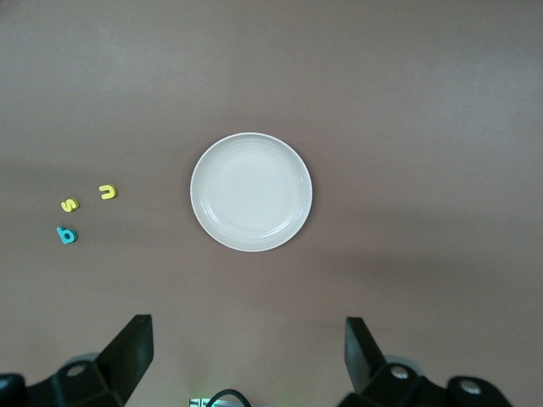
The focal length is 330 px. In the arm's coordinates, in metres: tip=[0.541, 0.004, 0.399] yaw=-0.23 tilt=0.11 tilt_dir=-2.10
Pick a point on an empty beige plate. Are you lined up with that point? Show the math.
Empty beige plate: at (251, 191)
Going straight down, the gripper lands at: (272, 189)
Error right in the picture ~ -0.035 m
Error up in the picture ~ -0.003 m
Picture right, in the arm's axes = (cos(yaw), sin(yaw)) = (cos(-0.23), sin(-0.23)) = (0.974, -0.228)
Picture up, in the arm's axes = (-sin(yaw), cos(yaw)) = (0.228, 0.974)
Move = error right * picture right + error up * picture up = -0.035 * (0.974, -0.228) + (-0.003) * (0.228, 0.974) = (-0.035, 0.005) m
Target = tip + move = (0.541, 0.004) + (-0.035, 0.005) = (0.506, 0.009) m
Distance to move = sqrt((-0.035)**2 + 0.005**2) = 0.035 m
Lined up (within 0.02 m)? 0.035 >= 0.02, so no
